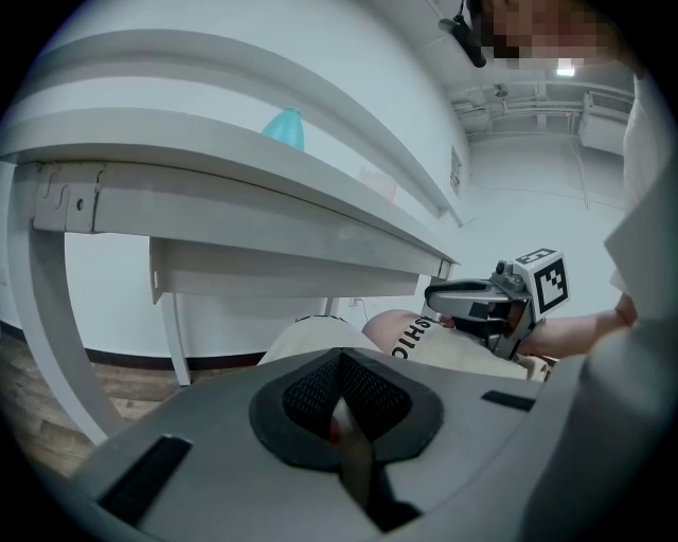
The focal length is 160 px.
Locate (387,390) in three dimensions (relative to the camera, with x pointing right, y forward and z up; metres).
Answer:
(0.020, 0.061, -0.054)

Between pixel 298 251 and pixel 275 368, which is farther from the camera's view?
pixel 298 251

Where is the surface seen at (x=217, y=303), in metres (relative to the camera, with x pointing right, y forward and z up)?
(-0.524, 0.565, -0.137)

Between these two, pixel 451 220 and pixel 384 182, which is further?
pixel 451 220

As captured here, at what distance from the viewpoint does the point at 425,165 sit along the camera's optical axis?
1.034 meters

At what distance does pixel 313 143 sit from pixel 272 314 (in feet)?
2.903

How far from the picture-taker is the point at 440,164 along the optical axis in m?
1.187

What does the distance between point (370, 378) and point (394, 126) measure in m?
1.213

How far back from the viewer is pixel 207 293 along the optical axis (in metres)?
0.143

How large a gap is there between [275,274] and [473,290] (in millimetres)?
282

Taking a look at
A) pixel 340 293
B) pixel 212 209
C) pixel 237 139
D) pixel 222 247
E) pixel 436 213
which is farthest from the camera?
pixel 436 213

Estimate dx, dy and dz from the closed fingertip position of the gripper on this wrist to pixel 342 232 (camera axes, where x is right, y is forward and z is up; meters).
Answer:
(-0.008, 0.049, 0.092)

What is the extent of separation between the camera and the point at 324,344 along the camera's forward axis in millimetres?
134

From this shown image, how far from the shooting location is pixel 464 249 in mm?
1882

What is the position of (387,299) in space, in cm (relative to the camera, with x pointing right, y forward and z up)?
(36.2, 127.3, -23.2)

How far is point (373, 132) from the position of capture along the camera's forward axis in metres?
0.797

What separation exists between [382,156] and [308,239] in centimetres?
116.4

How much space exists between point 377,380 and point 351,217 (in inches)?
5.58

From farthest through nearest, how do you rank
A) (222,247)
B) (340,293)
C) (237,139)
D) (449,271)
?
(449,271), (340,293), (222,247), (237,139)

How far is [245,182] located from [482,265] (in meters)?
2.482

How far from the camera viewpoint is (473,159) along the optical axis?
5.787 ft

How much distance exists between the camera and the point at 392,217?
0.161 meters

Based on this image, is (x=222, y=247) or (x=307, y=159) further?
(x=222, y=247)

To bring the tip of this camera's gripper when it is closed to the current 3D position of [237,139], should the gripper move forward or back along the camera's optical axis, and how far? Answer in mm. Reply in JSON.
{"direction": "back", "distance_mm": 43}

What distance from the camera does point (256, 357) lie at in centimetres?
72.3

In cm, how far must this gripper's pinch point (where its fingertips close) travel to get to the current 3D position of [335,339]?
3.4

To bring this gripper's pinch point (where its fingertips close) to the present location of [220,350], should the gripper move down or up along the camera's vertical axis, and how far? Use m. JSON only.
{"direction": "down", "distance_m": 0.329}
